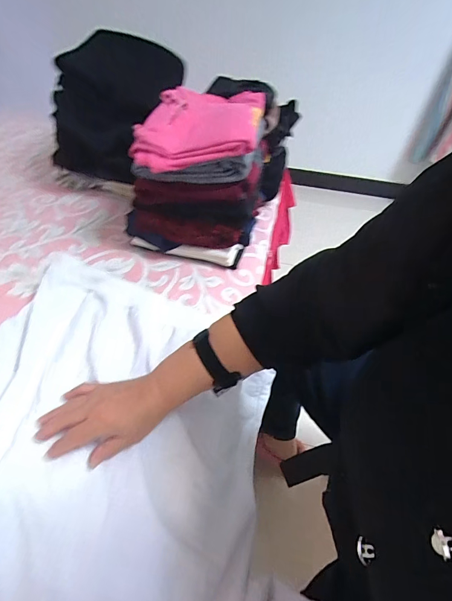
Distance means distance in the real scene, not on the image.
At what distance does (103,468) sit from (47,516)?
0.225 ft

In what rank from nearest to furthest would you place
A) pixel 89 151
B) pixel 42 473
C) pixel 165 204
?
pixel 42 473, pixel 165 204, pixel 89 151

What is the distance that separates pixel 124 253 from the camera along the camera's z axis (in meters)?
0.675

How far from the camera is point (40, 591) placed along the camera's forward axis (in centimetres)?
31.6

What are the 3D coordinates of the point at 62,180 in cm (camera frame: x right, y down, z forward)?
(-38.8, -28.4, 81.0)

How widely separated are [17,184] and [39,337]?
513 millimetres

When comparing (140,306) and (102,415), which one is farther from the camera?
(140,306)

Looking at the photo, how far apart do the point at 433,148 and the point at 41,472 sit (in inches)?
69.95

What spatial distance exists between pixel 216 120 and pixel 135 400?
1.492ft

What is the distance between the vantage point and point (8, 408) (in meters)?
0.433

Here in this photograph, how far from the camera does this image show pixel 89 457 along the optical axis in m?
0.405

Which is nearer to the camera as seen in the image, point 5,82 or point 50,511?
point 50,511

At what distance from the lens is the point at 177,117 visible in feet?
1.949

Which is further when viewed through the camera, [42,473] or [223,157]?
[223,157]

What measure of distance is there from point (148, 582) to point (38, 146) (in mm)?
1031

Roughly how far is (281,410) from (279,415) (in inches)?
0.79

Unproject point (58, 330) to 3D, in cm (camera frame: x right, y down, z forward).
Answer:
(-25.8, 4.7, 52.4)

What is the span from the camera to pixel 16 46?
1205 mm

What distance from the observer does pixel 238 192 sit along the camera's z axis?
22.66 inches

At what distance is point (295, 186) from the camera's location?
1.654m

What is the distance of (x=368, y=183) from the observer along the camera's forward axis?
160.6cm

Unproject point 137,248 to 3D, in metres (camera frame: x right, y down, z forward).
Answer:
(-0.177, -0.103, 0.682)

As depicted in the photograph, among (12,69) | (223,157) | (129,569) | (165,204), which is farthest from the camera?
(12,69)
